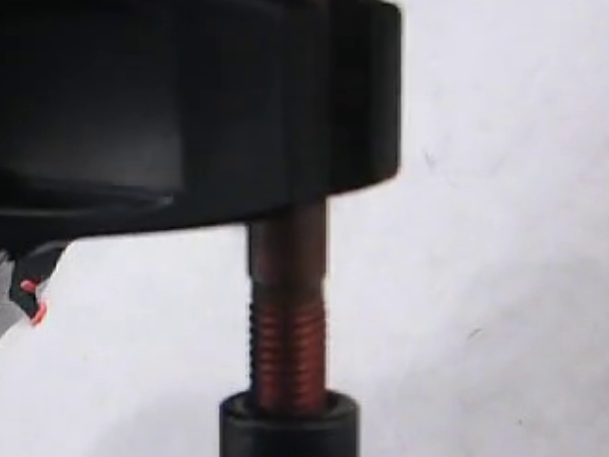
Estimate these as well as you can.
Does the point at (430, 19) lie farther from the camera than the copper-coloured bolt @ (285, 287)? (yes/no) Yes.
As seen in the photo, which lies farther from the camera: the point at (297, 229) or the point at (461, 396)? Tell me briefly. That would be the point at (461, 396).
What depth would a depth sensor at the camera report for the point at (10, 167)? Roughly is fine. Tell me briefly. That's 11cm.
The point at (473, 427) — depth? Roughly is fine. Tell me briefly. Close to 37cm.
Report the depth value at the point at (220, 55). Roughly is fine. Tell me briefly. It's about 10cm away.
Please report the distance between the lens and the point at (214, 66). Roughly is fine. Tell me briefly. About 10cm.
